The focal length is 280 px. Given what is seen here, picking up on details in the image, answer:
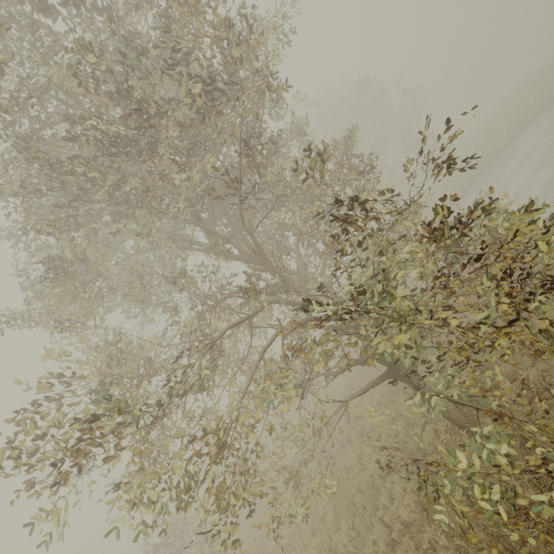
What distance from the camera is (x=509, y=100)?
104ft

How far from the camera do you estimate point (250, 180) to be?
205 inches

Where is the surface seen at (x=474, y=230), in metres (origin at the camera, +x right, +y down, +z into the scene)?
(4.14, -0.97, 5.80)

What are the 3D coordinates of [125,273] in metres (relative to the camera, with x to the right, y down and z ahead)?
(-3.69, -0.07, 6.73)

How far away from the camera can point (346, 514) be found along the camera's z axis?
9156 mm

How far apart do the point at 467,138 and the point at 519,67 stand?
27772 mm

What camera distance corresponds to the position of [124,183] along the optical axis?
194 inches

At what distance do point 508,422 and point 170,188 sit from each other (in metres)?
7.21

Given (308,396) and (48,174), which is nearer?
(48,174)

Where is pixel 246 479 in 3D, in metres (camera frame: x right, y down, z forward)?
(-0.61, 4.04, 5.52)

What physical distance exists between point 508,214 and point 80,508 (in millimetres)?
10310

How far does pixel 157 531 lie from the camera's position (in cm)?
3095

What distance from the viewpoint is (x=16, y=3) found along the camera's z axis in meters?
5.10

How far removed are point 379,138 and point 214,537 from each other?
1148 inches

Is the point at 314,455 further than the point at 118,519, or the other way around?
the point at 314,455

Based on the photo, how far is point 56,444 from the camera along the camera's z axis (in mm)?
4191

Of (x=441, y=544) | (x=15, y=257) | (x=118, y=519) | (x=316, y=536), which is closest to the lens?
(x=118, y=519)

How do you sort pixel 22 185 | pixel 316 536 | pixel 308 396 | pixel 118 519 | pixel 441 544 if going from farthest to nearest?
pixel 308 396
pixel 316 536
pixel 441 544
pixel 22 185
pixel 118 519

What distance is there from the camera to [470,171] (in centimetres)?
2653

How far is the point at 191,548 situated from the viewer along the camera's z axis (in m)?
12.7

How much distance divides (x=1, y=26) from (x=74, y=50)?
2.96ft

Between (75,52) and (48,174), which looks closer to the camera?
(75,52)
